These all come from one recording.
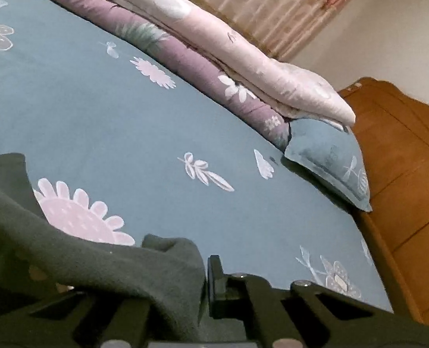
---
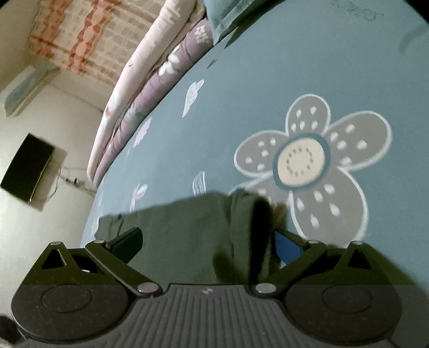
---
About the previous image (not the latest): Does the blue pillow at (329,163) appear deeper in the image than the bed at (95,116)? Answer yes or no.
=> yes
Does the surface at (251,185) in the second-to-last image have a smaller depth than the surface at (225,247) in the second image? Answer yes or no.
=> no
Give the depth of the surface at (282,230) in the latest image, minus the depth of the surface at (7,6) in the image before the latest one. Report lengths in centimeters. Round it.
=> -40 centimetres
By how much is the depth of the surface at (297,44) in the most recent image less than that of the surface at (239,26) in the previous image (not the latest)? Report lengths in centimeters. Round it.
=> 204 centimetres
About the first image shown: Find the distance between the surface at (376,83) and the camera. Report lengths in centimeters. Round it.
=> 151 centimetres
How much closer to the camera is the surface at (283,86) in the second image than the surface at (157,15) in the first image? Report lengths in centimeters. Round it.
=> 62 centimetres
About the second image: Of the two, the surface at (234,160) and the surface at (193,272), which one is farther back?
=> the surface at (234,160)
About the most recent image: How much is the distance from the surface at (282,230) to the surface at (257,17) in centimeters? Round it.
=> 51 centimetres
